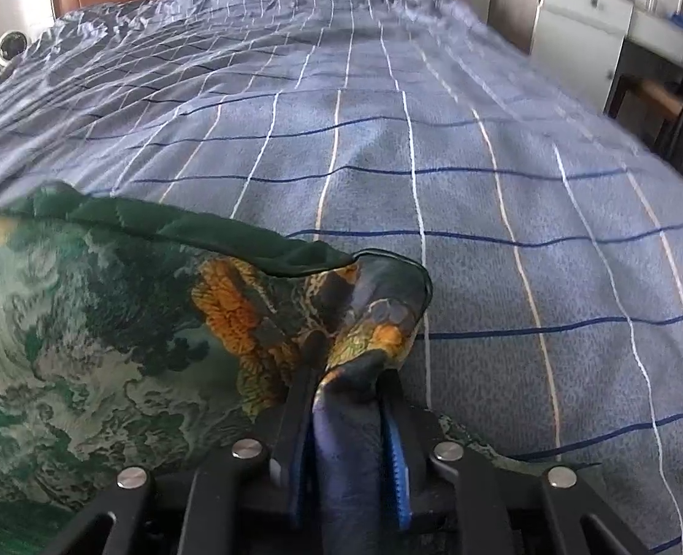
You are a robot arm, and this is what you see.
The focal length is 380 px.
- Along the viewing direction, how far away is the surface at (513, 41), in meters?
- 1.137 m
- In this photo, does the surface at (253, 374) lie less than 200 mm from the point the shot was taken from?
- yes
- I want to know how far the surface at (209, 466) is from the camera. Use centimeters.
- 6.8 cm
